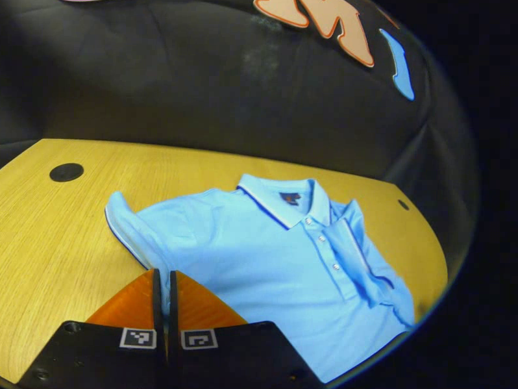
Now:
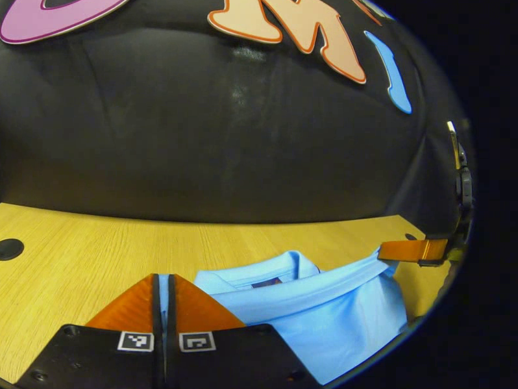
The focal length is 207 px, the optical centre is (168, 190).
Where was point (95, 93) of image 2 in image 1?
[158, 45]
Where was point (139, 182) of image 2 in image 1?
[187, 117]
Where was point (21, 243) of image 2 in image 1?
[79, 166]
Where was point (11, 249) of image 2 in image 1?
[71, 171]
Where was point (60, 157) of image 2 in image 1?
[119, 94]
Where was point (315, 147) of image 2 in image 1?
[323, 108]
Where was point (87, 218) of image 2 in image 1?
[137, 147]
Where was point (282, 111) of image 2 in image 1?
[301, 77]
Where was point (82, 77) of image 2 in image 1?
[147, 32]
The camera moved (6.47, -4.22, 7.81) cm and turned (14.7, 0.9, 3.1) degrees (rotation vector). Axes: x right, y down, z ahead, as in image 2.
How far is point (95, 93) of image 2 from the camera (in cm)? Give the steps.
Match in image 1: (158, 45)
Lens distortion: too large to triangulate
Depth: about 23.5 cm
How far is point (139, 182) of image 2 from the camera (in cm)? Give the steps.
Match in image 1: (187, 117)
Lens distortion: too large to triangulate
Depth: about 29.5 cm
